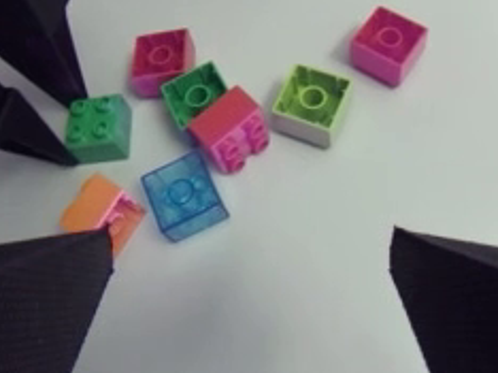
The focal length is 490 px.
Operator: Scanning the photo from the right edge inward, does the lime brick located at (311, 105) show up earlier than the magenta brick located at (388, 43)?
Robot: no
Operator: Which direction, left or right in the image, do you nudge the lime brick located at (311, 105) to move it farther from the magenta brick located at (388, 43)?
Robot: left
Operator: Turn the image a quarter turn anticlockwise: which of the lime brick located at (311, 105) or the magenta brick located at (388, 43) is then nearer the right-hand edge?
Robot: the lime brick
